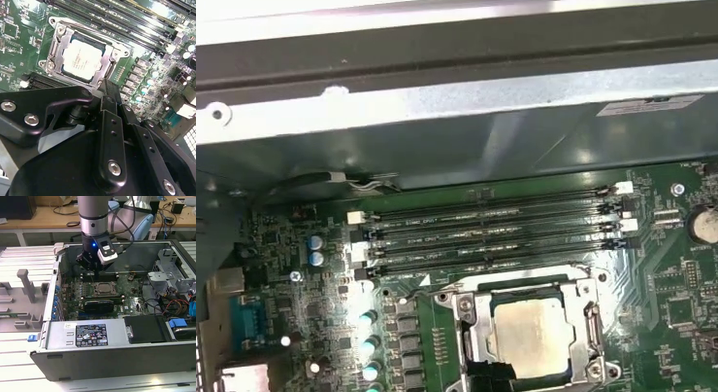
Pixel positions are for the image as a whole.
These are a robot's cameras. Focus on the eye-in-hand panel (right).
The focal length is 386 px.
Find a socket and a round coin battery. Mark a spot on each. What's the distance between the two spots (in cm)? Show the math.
Socket: pixel (467, 335), depth ~ 21.9 cm
Round coin battery: pixel (707, 225), depth ~ 22.4 cm
Gap in the image plane ~ 15.4 cm
Depth gap = 22.4 - 21.9 = 0.5 cm
Straight-line distance = sqrt(gap in the image plane**2 + depth gap**2) = sqrt(15.4**2 + 0.5**2) = 15.4 cm
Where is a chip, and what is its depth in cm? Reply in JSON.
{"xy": [531, 333], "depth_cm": 21.7}
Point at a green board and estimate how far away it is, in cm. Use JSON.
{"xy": [701, 315], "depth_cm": 22.9}
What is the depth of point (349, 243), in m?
0.223
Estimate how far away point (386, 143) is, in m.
0.138
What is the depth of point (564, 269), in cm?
22.5
